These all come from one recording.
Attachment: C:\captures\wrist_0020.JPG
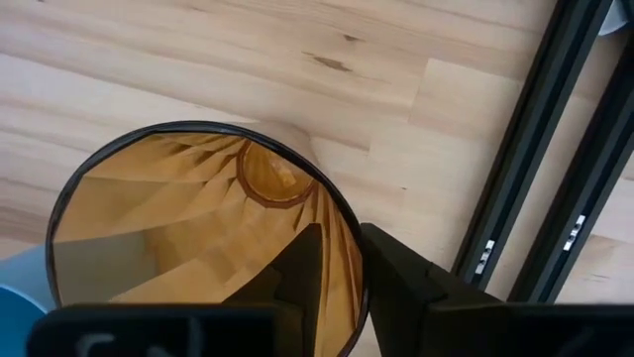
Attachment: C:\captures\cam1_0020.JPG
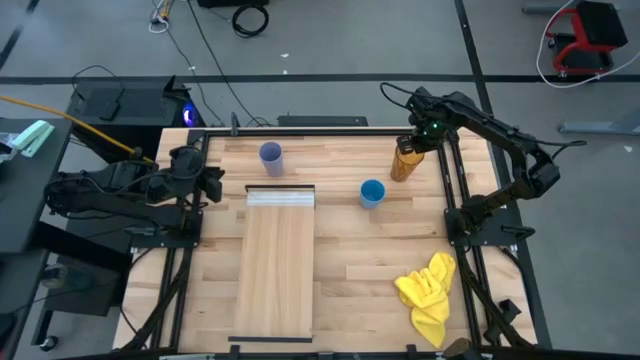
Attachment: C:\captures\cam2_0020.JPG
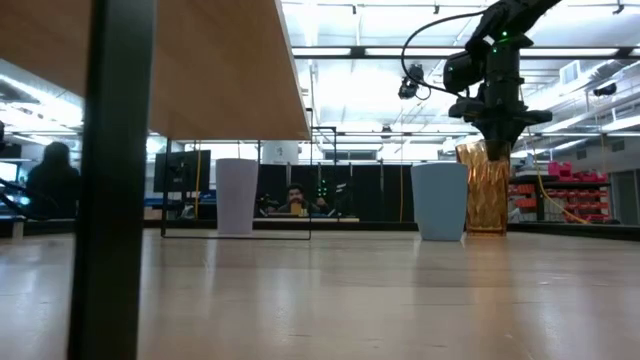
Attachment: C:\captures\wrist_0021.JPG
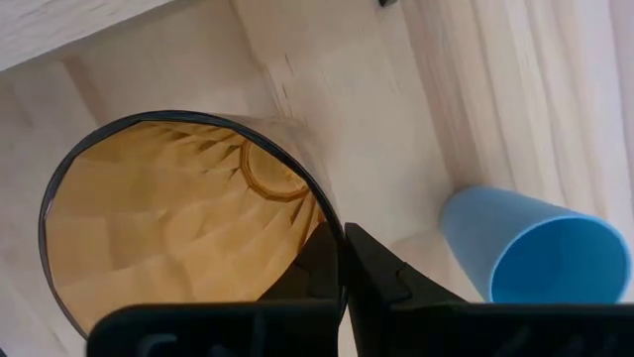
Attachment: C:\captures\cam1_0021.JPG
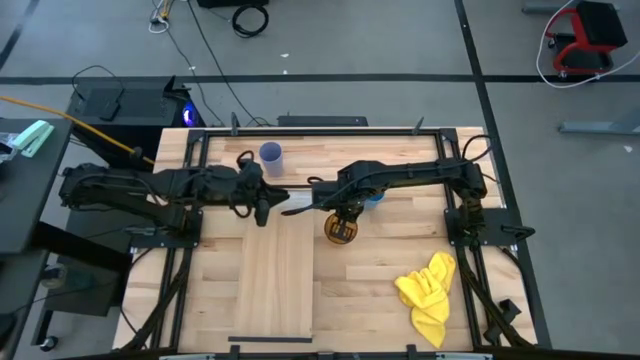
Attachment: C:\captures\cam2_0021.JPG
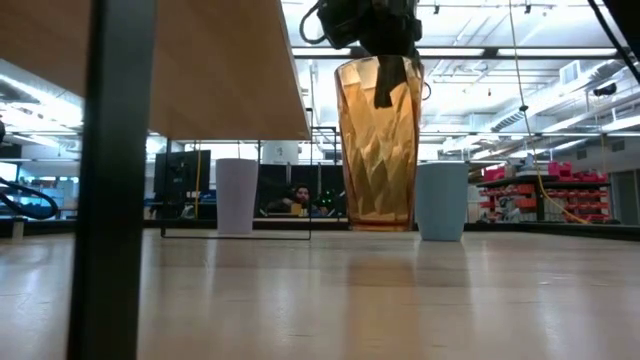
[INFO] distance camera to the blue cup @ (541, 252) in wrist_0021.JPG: 0.231m
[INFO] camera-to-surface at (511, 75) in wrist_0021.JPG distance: 0.247m
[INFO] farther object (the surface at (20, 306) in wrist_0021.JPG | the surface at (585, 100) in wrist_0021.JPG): The surface at (20, 306) in wrist_0021.JPG
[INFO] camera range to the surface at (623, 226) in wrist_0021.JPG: 0.280m
